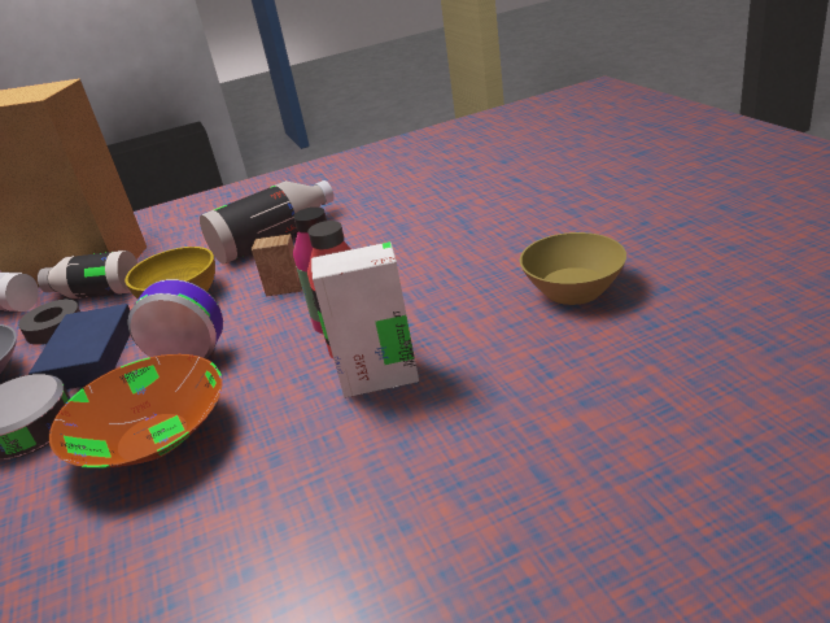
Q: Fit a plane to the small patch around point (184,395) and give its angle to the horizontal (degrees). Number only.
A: 40
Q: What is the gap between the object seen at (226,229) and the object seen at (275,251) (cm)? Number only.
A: 7.6
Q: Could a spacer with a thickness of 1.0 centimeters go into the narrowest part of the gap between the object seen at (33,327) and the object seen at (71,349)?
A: No
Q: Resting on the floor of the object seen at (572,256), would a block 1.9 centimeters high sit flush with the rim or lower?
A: Yes
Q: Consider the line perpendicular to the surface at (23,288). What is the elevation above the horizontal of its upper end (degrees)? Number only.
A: 0
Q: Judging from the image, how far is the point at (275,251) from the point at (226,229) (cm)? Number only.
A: 11.6
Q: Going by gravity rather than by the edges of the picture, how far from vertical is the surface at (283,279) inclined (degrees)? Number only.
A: 0
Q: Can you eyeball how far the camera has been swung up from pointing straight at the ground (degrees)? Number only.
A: 58
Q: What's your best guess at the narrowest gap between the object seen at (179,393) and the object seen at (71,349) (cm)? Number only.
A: 5.3
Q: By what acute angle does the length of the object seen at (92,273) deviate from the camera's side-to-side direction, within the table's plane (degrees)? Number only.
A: 4
